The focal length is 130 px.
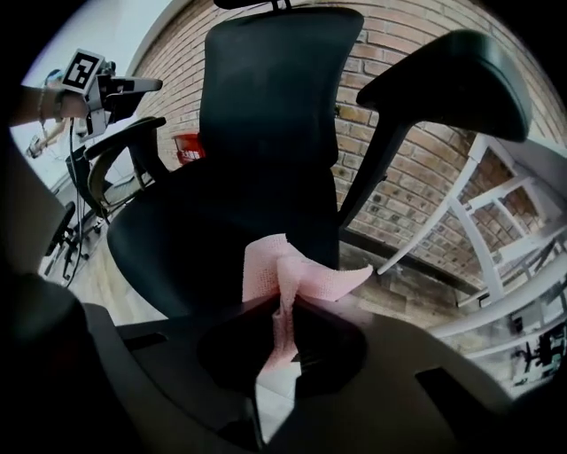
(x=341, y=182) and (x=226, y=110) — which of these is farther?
(x=341, y=182)

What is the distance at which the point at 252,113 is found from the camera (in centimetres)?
30.2

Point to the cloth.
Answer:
[275, 270]

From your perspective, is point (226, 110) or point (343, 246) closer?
point (226, 110)

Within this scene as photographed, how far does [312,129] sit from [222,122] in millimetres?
272

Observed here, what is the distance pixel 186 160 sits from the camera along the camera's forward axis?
2.015 ft

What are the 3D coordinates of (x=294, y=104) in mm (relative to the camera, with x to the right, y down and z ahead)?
(23, -321, 277)

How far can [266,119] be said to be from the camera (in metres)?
0.310

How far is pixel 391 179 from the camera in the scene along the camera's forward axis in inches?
16.69

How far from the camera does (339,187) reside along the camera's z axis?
534mm

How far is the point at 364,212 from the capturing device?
558mm

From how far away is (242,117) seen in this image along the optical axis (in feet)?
1.023

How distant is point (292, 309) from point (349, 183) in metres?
0.535

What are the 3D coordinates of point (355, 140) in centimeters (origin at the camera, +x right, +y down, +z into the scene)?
(24.3, -30.0, 38.6)

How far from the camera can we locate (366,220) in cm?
57.8

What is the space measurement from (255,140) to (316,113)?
186mm

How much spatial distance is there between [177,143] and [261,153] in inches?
24.63
